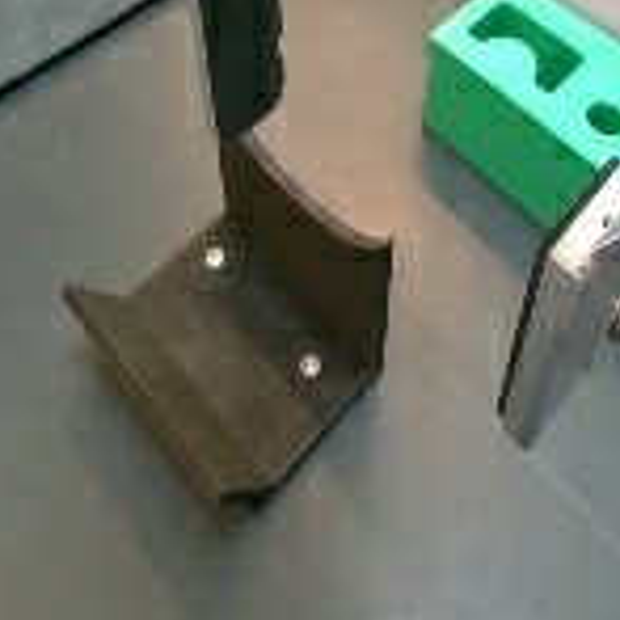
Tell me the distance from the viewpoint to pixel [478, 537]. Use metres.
I'd say 0.298m.

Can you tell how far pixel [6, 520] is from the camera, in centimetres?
31.0cm.

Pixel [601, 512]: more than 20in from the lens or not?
No.

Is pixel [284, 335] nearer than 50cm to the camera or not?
Yes.

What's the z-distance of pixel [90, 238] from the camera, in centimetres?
Roughly 39.3cm.

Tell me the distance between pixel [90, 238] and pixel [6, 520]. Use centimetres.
About 13.5cm apart.

